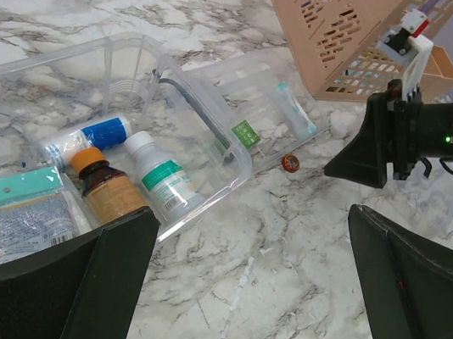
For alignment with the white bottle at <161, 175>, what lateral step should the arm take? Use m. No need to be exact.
left: 0.10 m

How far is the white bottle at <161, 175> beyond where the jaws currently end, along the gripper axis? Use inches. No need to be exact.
5 in

